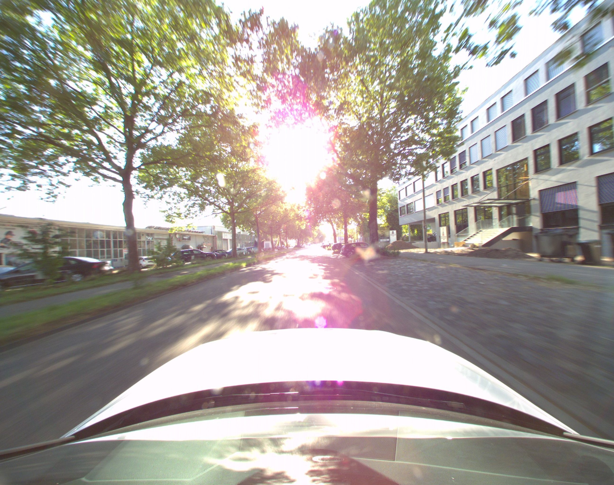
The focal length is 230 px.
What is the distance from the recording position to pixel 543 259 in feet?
34.4

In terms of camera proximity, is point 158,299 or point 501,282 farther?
point 158,299

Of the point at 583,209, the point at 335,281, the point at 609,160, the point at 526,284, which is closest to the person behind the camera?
the point at 526,284

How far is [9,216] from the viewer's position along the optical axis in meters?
18.2

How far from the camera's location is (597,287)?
535 cm

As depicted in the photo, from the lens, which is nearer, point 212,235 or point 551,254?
point 551,254

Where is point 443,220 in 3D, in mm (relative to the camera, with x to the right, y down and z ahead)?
(18922, -2913, 32860)

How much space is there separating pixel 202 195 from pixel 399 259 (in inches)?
942

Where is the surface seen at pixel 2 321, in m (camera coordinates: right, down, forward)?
(-6.37, 1.64, 4.75)

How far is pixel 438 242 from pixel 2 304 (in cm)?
3775

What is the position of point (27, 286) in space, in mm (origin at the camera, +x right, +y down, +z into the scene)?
(-10736, 1703, 8680)

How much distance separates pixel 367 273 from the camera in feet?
35.6

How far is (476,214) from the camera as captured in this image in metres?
25.3

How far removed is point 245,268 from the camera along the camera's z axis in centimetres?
1658

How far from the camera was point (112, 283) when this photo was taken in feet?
33.2

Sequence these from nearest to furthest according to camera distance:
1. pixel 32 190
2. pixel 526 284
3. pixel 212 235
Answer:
pixel 526 284
pixel 32 190
pixel 212 235

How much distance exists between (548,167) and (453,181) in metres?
11.5

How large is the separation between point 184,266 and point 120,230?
20.0 m

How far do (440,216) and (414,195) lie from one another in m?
8.59

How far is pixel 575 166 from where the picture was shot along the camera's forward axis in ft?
51.0

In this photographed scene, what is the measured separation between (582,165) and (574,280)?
51.3ft

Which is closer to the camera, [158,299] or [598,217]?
[158,299]

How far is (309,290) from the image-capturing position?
741 centimetres
